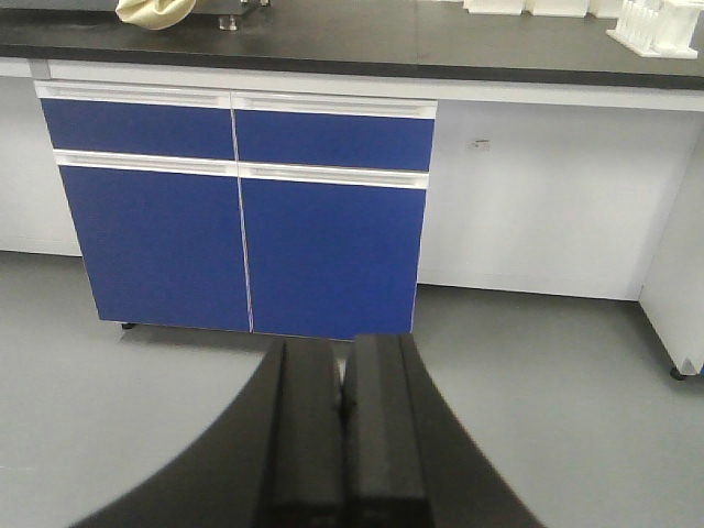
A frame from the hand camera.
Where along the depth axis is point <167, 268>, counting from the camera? About 1253 mm
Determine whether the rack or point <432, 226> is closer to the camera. The rack
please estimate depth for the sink No sink in view
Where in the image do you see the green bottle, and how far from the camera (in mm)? Green bottle not found
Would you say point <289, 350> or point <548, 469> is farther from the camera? Point <548, 469>
